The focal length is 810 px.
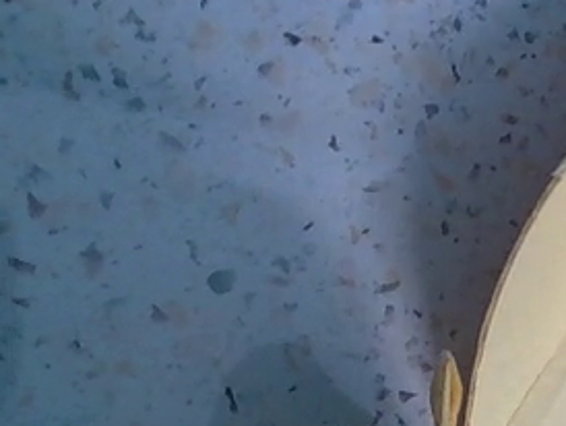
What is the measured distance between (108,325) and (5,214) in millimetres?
16

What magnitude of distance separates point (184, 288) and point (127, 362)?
11 mm

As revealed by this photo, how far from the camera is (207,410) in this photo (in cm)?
10.0

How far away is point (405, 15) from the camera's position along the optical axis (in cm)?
11.8

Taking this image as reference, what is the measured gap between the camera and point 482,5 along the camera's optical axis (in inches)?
4.89

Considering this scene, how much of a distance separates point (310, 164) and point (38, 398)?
44 millimetres

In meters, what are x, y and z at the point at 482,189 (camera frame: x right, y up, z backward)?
(0.031, 0.004, -0.121)

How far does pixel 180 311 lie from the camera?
0.328ft

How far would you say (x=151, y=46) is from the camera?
0.10 m

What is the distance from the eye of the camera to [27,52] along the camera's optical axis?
96 millimetres

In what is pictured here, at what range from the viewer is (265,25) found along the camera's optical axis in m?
0.11

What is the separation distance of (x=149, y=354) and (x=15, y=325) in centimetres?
1.5

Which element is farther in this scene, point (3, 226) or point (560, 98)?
point (560, 98)

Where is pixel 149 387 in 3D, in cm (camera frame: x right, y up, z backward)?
(-1.5, -2.1, -9.8)

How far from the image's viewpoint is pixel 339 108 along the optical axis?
0.11 m

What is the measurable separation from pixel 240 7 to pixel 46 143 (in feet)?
0.10

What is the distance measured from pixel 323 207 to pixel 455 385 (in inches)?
1.27

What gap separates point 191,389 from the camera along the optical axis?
0.10 metres

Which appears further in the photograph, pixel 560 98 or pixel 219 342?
pixel 560 98

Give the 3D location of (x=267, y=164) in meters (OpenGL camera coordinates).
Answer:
(-0.002, 0.006, -0.107)
